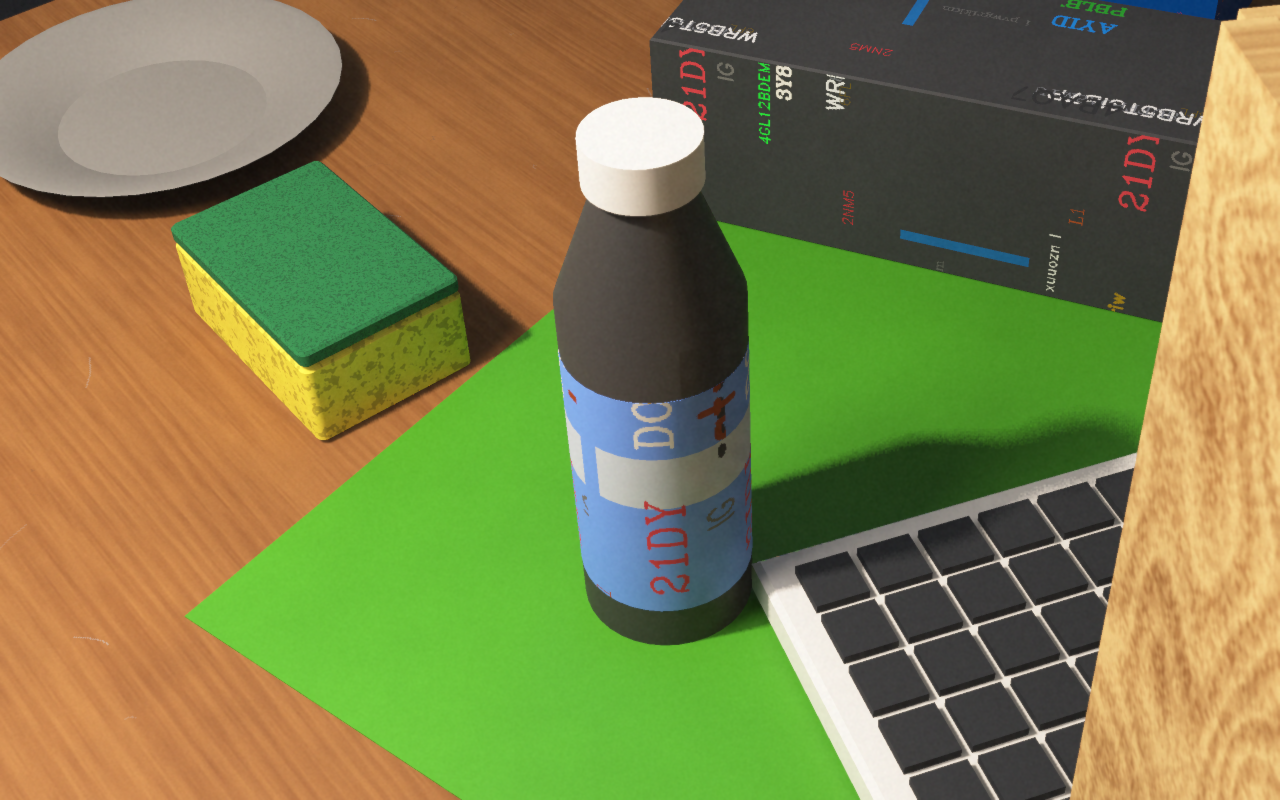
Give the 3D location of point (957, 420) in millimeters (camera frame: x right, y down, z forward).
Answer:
(102, 7, 552)

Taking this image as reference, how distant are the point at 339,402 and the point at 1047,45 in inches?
10.35

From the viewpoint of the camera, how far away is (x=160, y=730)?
18.84 inches

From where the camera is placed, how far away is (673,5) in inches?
29.72

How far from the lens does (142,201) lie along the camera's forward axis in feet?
2.189

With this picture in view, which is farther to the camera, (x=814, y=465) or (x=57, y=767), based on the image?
(x=814, y=465)

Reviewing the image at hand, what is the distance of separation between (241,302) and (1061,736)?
289 mm

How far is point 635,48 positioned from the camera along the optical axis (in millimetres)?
730

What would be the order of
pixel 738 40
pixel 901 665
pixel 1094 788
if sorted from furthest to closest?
pixel 738 40
pixel 901 665
pixel 1094 788

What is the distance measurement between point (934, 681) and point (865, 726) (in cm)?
2.3

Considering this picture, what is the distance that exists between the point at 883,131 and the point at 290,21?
0.284 meters

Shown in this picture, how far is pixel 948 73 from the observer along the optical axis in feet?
1.865

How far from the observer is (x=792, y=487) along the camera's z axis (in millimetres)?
534

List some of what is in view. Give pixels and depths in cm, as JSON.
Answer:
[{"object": "plate", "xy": [160, 94], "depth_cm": 71.6}, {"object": "bottle", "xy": [655, 380], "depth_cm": 42.2}]

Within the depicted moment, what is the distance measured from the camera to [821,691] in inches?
18.10

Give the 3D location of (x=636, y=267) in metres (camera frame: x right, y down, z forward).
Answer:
(-0.001, -0.031, 0.408)

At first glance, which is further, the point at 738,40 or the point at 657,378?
the point at 738,40

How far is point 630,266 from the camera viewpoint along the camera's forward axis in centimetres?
40.9
